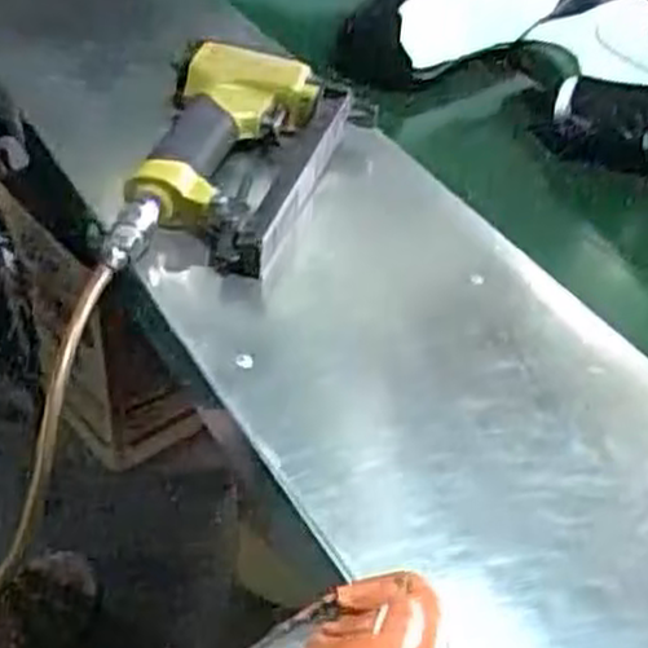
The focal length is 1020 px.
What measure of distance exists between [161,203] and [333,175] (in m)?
0.134

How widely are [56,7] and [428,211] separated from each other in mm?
585

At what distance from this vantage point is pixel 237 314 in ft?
1.925

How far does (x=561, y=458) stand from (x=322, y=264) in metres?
0.197

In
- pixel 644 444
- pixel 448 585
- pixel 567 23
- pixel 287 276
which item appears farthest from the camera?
pixel 567 23

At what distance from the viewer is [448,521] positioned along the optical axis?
0.473 meters

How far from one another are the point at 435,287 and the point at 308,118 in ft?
0.569

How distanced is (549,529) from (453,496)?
47mm

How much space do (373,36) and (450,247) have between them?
288 millimetres

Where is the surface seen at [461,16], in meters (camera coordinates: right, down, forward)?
(0.120, -0.270, 0.893)

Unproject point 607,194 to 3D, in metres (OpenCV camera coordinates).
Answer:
(0.221, -0.101, 0.796)

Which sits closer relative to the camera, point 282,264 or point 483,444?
point 483,444

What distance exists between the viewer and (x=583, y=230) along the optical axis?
0.817 metres

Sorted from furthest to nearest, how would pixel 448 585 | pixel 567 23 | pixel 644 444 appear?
pixel 567 23, pixel 644 444, pixel 448 585

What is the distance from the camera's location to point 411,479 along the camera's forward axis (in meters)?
0.493

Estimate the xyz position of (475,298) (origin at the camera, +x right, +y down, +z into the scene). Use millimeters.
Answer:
(89, -15, 598)

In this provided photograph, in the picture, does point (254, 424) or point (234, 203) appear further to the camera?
point (234, 203)

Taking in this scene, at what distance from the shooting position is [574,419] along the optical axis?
522mm

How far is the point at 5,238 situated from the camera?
784 millimetres

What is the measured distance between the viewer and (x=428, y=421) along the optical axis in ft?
1.709

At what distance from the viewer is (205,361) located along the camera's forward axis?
555 millimetres

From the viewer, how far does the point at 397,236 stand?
0.648 metres

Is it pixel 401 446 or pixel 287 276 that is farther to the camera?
pixel 287 276
